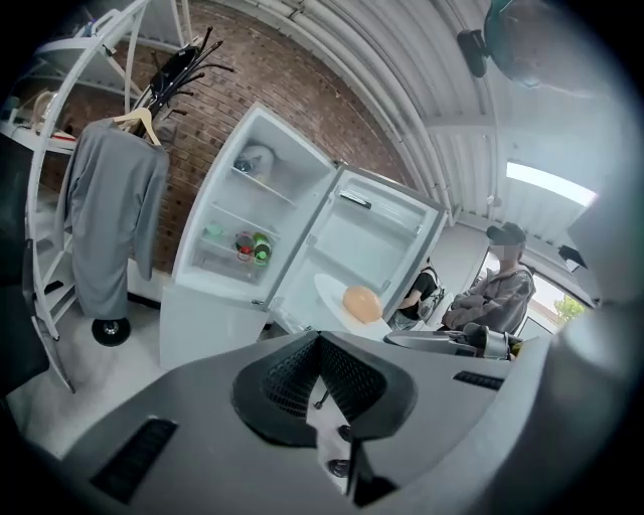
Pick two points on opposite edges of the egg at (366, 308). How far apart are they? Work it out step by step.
True size ≈ 5.7 cm
Edge pixels: (347, 288), (377, 319)
Apparent size = √((377 − 347)² + (319 − 288)²) = 43 px
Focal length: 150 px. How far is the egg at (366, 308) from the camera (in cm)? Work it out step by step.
Depth = focal length × true size ÷ apparent size = 150 × 5.7 ÷ 43 = 19.9 cm
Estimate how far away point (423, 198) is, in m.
0.494
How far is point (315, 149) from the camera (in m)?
0.588
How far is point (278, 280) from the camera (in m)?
0.685
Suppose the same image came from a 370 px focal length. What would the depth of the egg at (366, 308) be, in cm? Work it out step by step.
Depth = focal length × true size ÷ apparent size = 370 × 5.7 ÷ 43 = 49.0 cm
